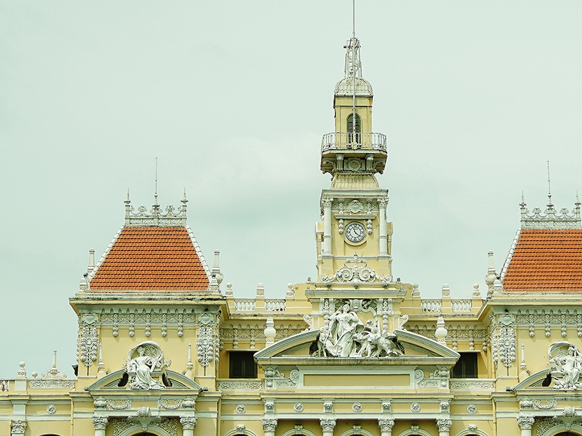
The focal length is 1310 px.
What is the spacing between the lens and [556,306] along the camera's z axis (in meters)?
56.6

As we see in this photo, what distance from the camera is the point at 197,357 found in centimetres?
5625

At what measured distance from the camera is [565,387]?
5471 cm

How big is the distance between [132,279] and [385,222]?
11.8 m

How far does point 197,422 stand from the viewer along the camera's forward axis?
54.7m

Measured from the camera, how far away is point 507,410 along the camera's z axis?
55102mm

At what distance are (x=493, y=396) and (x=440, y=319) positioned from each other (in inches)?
156

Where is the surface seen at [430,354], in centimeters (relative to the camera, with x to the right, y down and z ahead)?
(592, 582, 5544)

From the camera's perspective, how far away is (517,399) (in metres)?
54.9

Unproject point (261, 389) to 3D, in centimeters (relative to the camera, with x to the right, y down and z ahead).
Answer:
(-124, 723, 5537)

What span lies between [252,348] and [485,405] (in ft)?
35.9

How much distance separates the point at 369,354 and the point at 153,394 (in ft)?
30.1

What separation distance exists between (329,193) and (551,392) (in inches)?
549

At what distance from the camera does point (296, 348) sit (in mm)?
55706

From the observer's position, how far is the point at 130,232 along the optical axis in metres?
60.2

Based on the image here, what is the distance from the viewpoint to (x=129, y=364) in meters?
55.1

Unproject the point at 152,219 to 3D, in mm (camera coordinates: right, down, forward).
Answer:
(-6331, 90, 60706)

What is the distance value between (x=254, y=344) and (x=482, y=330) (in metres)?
10.5
